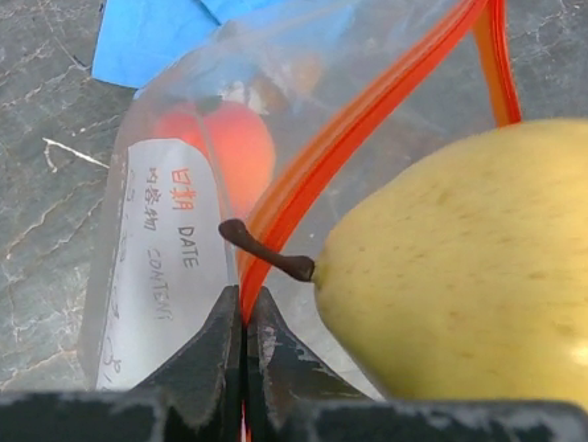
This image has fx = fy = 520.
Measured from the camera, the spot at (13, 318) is 345 mm away.
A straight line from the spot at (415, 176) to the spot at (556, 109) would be 392 mm long.
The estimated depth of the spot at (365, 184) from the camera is 403 mm.
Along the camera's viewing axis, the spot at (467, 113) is 422 mm out.
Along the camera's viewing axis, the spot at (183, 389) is 77 mm out.
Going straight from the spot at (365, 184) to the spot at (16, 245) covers 259 mm.
